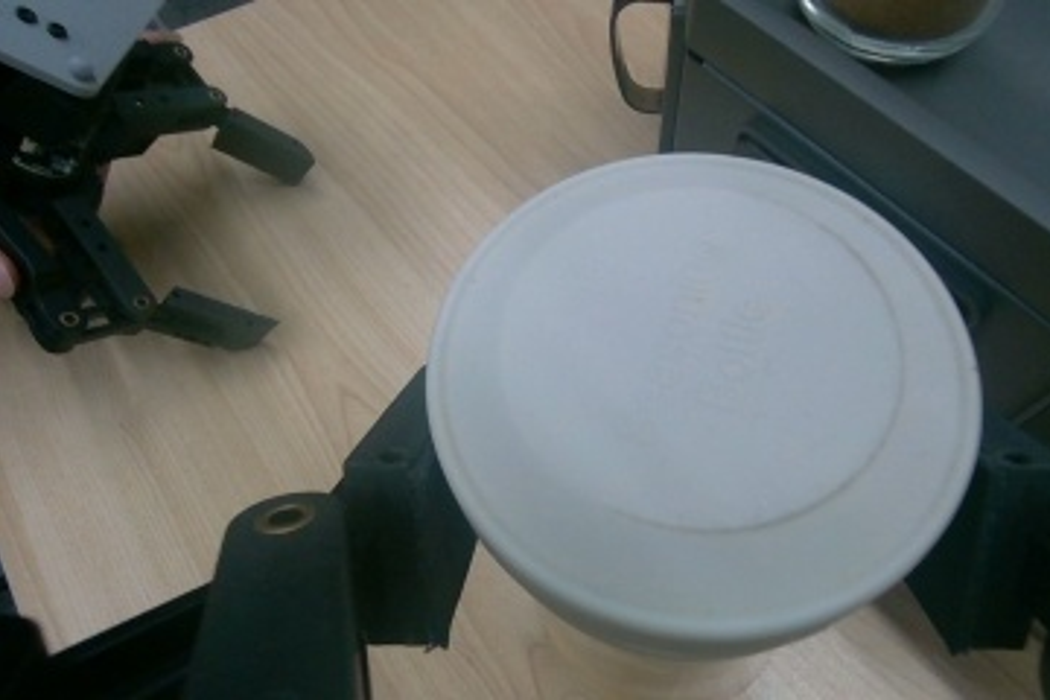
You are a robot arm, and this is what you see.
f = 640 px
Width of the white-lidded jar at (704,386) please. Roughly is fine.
About 6 cm.
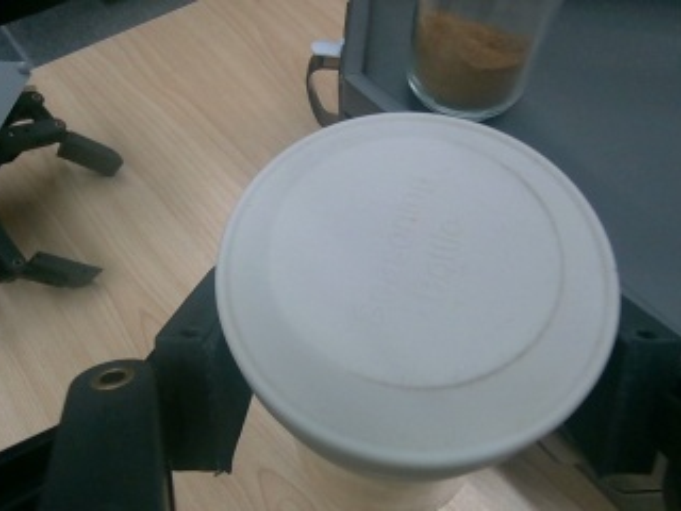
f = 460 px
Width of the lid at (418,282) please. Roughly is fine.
About 6 cm.
